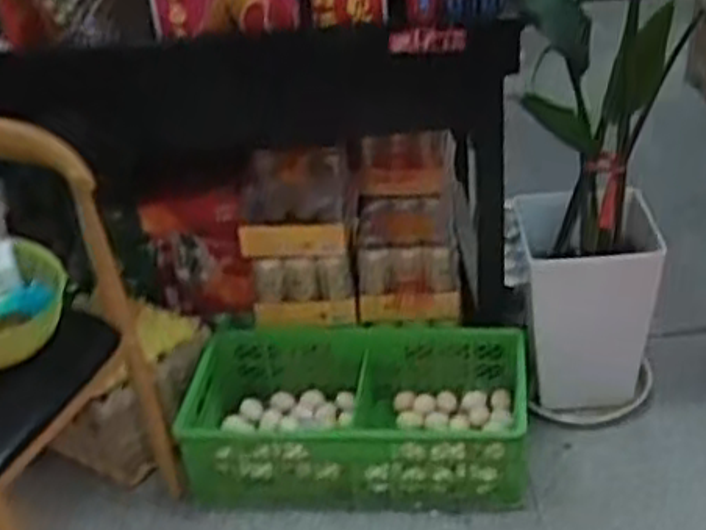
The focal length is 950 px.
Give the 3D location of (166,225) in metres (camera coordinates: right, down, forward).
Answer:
(-0.348, -0.072, 1.836)

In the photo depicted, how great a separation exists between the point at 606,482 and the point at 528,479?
14.9 cm

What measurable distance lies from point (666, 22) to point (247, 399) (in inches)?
42.47

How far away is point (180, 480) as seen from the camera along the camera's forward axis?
180.2cm

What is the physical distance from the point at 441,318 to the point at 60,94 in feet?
2.69

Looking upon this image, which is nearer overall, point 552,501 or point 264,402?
point 552,501

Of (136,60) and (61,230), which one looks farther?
(61,230)

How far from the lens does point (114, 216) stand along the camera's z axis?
195.5 cm

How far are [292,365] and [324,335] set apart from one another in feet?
0.30

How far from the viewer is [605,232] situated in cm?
188.3

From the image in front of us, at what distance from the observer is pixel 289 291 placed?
1.88m

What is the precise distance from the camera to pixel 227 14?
1.45 meters

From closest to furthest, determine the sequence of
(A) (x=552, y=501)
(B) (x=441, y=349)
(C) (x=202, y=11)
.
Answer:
(C) (x=202, y=11) → (A) (x=552, y=501) → (B) (x=441, y=349)

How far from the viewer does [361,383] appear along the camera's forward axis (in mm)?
1942

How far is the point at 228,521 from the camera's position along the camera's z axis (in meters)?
1.79

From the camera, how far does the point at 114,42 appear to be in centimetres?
151.2

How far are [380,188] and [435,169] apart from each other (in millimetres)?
135

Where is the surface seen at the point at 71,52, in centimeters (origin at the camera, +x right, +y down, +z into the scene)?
(-43.7, -33.0, 155.5)

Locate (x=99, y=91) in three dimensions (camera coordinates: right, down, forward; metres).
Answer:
(-0.421, -0.288, 1.655)

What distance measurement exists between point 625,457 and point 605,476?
6.5cm

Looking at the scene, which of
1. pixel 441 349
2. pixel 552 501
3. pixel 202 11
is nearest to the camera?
pixel 202 11

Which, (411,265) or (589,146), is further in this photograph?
(411,265)

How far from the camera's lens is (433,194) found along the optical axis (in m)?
1.93
